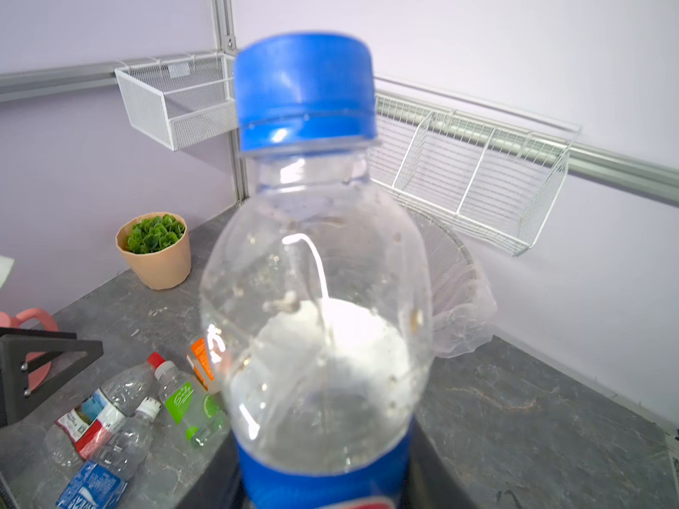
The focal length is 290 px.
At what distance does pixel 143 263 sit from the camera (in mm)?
562

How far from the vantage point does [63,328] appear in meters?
0.551

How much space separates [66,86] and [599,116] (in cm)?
85.0

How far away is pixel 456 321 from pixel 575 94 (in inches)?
14.63

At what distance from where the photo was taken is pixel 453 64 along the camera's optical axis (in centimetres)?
48.4

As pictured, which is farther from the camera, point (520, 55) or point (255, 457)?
point (520, 55)

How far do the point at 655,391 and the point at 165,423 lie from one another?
92.2 cm

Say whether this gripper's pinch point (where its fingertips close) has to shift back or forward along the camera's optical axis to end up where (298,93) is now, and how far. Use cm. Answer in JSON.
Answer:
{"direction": "back", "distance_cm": 4.3}

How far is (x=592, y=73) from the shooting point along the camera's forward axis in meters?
0.409

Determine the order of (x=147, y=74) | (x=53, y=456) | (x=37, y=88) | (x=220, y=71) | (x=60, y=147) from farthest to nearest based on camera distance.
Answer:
(x=220, y=71), (x=147, y=74), (x=60, y=147), (x=37, y=88), (x=53, y=456)

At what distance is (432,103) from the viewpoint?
52.8 centimetres

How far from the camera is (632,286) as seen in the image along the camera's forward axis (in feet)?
1.748

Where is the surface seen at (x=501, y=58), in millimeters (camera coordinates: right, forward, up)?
(249, 448, 285)

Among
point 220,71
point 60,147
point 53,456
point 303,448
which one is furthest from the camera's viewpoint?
point 220,71

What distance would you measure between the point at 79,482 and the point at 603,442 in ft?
2.742

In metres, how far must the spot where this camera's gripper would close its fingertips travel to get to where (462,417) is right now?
0.558

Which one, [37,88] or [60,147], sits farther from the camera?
[60,147]

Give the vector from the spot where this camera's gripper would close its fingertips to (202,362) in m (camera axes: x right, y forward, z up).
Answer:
(-0.231, 0.391, -0.127)

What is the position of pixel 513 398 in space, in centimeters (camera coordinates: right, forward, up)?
(33.8, 58.8, -26.3)

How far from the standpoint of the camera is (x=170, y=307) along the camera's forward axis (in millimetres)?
616

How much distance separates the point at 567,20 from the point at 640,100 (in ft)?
0.462

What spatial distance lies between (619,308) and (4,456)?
41.43 inches

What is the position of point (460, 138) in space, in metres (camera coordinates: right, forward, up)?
(0.222, 0.537, 0.203)

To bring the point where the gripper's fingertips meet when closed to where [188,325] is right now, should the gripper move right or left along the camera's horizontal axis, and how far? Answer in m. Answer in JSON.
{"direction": "left", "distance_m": 0.316}

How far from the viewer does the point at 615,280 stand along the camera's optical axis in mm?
542

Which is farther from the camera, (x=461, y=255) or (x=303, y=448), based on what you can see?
(x=461, y=255)

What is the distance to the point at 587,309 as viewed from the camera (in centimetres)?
59.6
